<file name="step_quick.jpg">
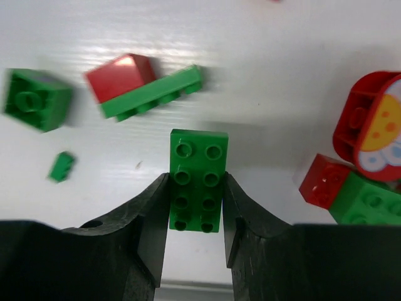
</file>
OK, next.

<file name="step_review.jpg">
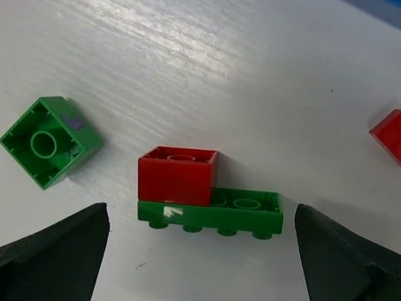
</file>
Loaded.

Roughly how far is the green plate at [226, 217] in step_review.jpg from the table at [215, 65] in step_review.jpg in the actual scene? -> ~7.2 centimeters
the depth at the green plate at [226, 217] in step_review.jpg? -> ~14.8 centimeters
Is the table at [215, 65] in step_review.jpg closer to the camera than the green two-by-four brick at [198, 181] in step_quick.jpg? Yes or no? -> No
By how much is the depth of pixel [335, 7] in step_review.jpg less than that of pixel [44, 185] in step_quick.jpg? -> 4.7 centimeters
